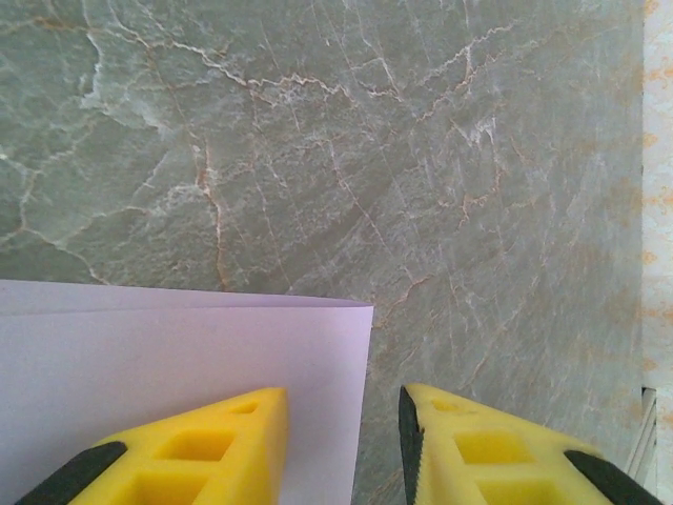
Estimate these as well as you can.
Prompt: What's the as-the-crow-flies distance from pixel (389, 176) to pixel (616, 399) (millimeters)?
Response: approx. 379 millimeters

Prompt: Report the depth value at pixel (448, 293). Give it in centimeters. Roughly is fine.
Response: approx. 16 centimeters

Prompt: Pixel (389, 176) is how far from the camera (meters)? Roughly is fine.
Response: approx. 0.13 meters

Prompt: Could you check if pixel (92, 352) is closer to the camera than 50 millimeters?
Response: no

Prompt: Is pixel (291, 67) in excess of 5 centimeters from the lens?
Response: yes

